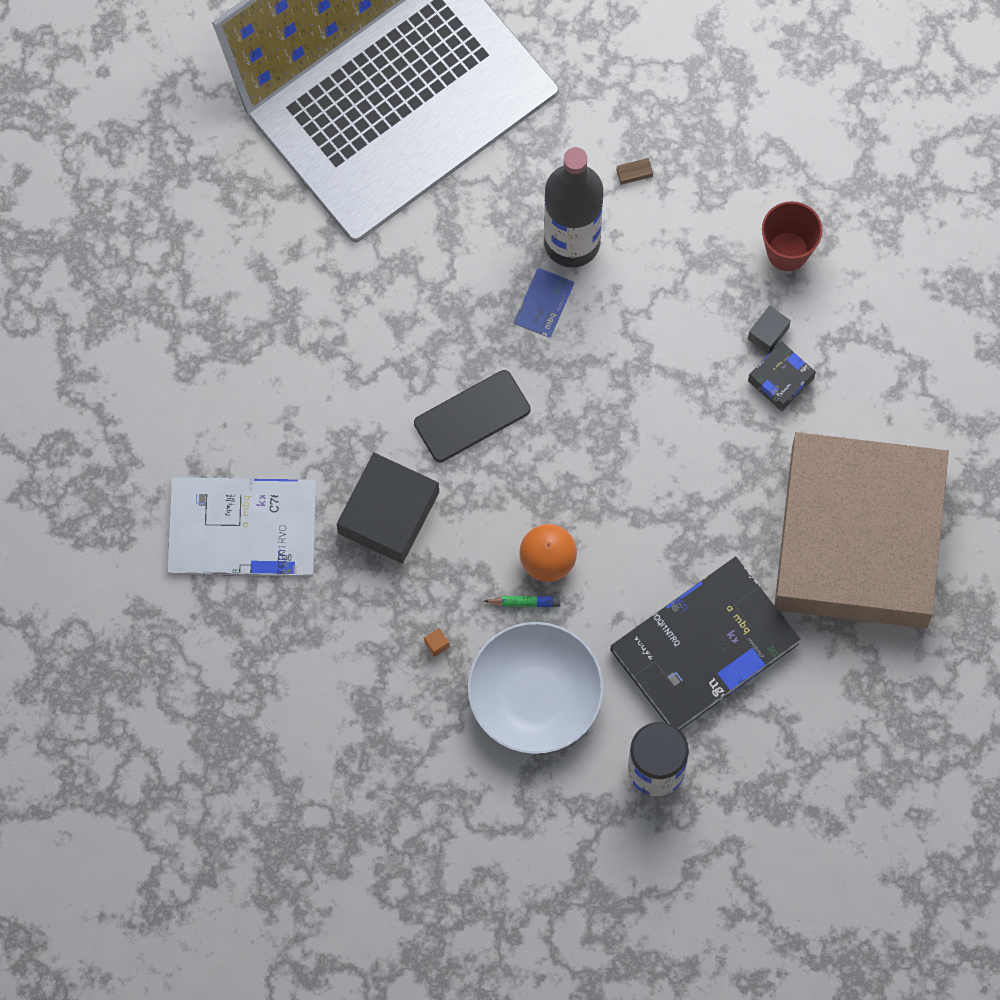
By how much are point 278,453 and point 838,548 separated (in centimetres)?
74.7

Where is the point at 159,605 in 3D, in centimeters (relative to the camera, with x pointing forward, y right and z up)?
(500.7, -44.3, -13.7)

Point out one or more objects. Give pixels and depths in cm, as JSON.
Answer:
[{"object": "marker", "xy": [526, 601], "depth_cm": 499.2}, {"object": "book", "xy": [705, 644], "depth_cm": 496.1}]

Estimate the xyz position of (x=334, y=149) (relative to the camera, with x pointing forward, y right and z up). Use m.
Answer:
(5.172, -0.223, 0.471)

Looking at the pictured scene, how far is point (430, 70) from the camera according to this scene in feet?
17.072

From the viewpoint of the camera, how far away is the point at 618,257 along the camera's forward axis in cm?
514.0

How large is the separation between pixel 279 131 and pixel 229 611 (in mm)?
668

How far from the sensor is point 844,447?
196.46 inches

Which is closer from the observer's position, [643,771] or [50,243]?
[643,771]

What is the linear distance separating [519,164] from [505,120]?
63 mm

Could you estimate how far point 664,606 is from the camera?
5.004 metres

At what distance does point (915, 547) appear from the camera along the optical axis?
495.2 centimetres

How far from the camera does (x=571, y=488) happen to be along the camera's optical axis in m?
5.049

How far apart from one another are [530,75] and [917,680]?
0.976 meters

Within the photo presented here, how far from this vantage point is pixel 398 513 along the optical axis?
196.49 inches

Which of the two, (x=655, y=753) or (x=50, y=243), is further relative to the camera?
(x=50, y=243)

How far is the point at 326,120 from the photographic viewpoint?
5184 mm
